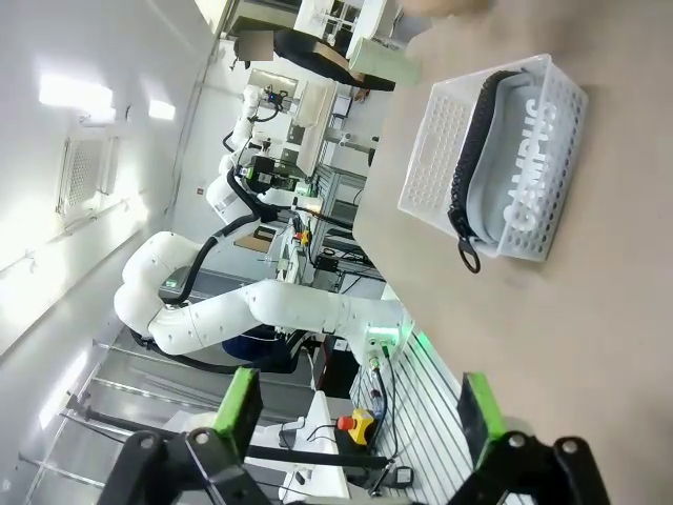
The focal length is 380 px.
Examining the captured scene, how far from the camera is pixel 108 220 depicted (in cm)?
299.3

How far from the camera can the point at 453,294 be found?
20.82 inches

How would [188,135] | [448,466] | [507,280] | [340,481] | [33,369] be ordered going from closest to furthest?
[507,280]
[448,466]
[340,481]
[33,369]
[188,135]

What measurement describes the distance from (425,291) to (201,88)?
195.21 inches

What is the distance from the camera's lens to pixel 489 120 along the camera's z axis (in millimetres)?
358

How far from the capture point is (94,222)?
271.5cm

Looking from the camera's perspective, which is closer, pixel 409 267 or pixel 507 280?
pixel 507 280

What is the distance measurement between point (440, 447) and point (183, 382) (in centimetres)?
327.5

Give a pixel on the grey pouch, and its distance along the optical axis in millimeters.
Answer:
(494, 142), 360 millimeters

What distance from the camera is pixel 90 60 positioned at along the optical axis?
2.032 metres

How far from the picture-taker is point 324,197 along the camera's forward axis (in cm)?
225.8

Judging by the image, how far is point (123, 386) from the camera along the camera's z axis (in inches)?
117.55

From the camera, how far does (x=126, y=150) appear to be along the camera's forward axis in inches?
119.80

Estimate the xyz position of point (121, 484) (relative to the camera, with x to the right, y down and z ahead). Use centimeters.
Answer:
(-5.3, 5.6, 7.2)

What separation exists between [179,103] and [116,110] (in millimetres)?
1573

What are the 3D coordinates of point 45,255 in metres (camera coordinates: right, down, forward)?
(-1.989, -0.036, 2.066)

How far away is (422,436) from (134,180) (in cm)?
362.3

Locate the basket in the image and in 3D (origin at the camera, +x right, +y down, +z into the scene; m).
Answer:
(431, 158), at (0.154, -0.165, 0.587)

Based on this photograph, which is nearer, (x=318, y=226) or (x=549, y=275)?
(x=549, y=275)
